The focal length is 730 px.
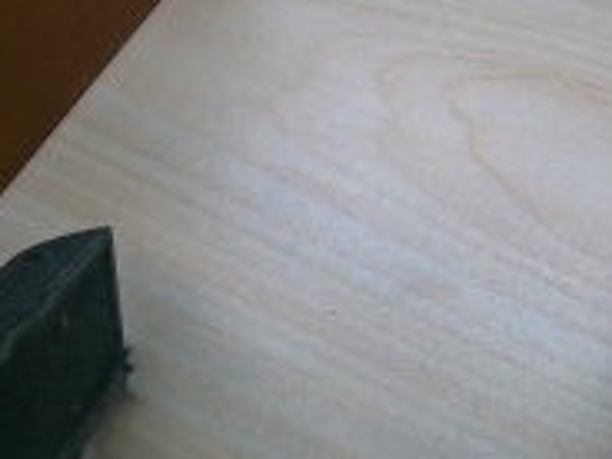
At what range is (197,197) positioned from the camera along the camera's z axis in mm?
117

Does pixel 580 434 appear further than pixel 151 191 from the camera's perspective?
No

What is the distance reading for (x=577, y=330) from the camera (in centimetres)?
10.2

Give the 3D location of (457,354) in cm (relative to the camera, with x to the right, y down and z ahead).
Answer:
(2.2, 1.8, 10.2)

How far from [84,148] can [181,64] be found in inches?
0.89

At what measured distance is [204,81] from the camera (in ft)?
0.42

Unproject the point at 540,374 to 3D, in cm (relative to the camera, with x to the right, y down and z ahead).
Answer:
(3.3, 2.0, 10.0)

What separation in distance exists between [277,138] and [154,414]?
0.158ft

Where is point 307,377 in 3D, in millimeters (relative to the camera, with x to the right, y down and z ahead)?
(0, 21, 102)

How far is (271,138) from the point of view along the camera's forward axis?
0.12 meters

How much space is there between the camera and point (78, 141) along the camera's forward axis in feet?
0.40

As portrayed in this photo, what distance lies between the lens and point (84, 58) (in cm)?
12.4

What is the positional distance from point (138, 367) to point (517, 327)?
0.05 meters

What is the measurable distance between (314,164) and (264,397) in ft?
0.13

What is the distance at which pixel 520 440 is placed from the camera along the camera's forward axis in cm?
9.6

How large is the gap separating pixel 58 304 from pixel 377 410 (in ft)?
0.15

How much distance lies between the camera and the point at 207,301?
108 millimetres

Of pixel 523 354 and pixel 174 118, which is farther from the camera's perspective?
pixel 174 118

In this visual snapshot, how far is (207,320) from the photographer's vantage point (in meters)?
0.11
